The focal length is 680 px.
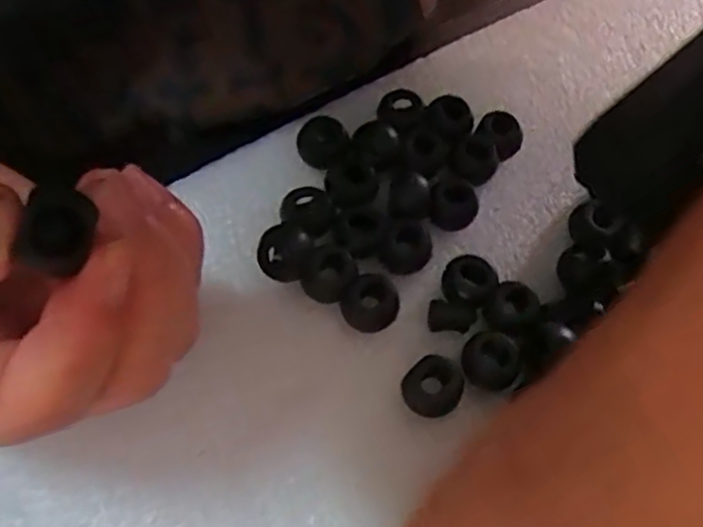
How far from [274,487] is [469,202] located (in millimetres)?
109

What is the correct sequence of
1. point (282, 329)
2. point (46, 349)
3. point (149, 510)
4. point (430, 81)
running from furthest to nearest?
1. point (430, 81)
2. point (282, 329)
3. point (149, 510)
4. point (46, 349)

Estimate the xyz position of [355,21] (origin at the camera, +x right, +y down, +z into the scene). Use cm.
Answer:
(0.1, -7.7, 21.7)

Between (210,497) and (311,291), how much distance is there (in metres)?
0.067

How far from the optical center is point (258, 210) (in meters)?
0.242

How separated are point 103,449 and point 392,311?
0.092 m

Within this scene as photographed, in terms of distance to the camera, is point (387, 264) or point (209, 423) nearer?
point (209, 423)

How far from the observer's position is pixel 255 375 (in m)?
0.205

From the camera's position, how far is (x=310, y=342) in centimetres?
21.2

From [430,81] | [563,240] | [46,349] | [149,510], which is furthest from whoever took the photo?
[430,81]

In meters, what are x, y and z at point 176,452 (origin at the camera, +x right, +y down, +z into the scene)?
(-0.050, 0.054, 0.196)

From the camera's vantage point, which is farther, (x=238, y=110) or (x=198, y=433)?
(x=238, y=110)

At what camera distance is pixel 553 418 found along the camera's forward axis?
0.142 metres

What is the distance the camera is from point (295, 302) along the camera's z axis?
21.7cm

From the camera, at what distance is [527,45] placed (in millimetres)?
279

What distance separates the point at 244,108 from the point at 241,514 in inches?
5.37

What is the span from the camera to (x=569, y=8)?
0.289 m

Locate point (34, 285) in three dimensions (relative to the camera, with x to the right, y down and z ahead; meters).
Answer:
(-0.081, 0.006, 0.178)

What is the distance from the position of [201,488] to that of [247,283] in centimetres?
6.2

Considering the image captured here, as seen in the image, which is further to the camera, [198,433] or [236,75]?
[236,75]

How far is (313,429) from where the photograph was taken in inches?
7.92

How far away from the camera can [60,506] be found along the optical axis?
7.37 inches

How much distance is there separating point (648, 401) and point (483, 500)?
0.136ft
